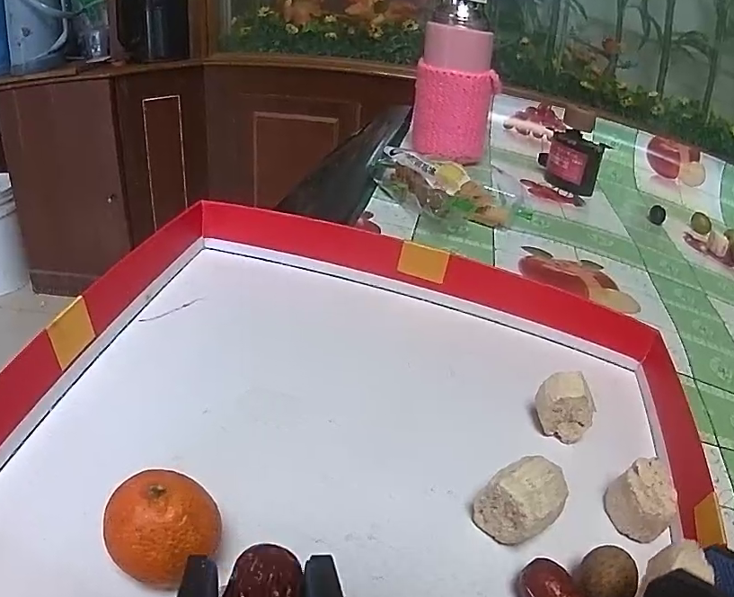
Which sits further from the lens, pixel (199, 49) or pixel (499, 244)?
pixel (199, 49)
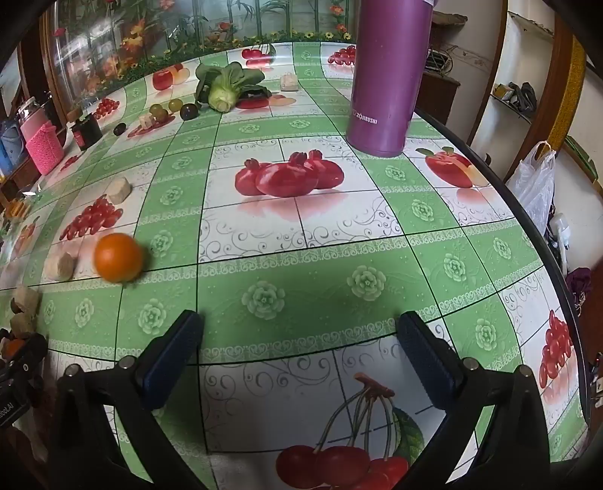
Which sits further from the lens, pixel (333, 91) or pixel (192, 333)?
pixel (333, 91)
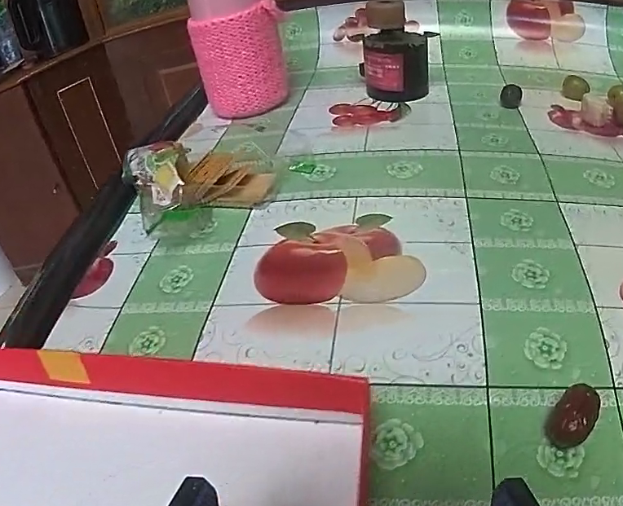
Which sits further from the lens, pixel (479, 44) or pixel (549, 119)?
pixel (479, 44)
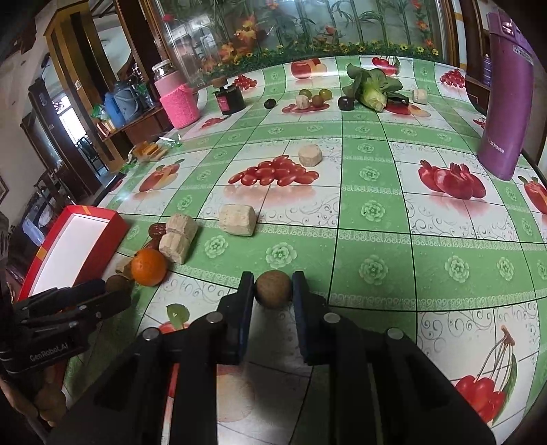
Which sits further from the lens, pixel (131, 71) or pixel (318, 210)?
pixel (131, 71)
